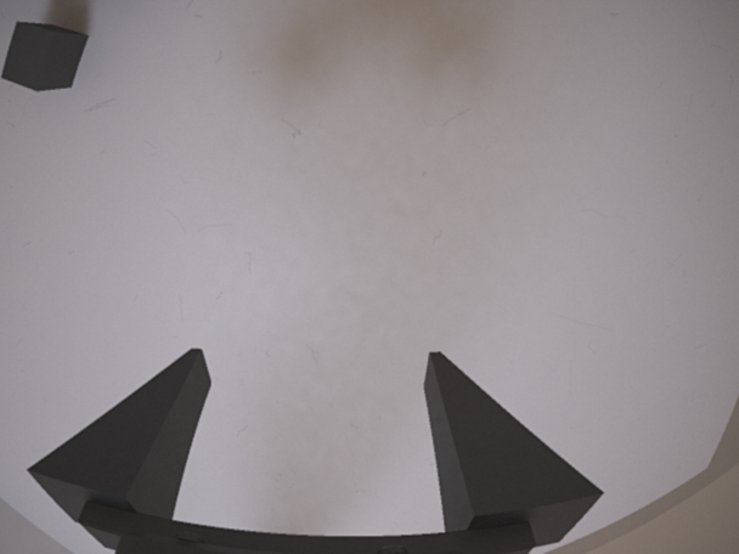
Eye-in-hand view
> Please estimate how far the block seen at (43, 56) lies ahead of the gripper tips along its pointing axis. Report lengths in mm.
Approximately 88mm
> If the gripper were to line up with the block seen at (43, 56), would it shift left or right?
Left
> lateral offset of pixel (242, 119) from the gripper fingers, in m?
Left 0.045m
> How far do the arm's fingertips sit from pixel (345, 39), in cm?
Approximately 15.6cm
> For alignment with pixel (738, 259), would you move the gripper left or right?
Right
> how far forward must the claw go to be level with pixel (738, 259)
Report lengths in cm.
Approximately 13.2cm
